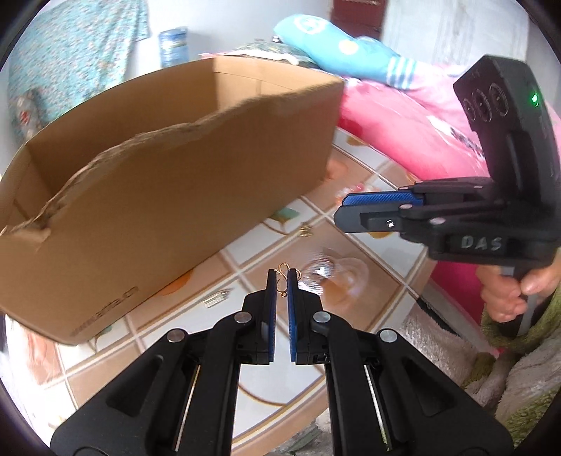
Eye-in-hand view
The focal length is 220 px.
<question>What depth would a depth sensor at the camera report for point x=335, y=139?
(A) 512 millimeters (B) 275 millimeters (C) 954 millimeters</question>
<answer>B</answer>
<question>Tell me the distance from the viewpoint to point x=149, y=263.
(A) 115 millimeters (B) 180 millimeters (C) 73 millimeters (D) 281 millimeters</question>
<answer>A</answer>
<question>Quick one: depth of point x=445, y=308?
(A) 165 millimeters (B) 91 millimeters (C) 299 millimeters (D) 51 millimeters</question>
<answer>C</answer>
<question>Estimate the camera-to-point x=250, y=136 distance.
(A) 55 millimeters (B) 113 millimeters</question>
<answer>B</answer>
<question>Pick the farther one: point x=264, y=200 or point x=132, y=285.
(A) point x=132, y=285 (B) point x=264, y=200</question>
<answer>B</answer>
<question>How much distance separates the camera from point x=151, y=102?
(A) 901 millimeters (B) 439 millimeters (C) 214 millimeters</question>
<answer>C</answer>
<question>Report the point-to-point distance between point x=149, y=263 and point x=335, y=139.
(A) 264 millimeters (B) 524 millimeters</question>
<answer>A</answer>
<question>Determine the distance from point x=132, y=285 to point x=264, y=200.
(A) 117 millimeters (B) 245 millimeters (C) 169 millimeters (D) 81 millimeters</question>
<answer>A</answer>
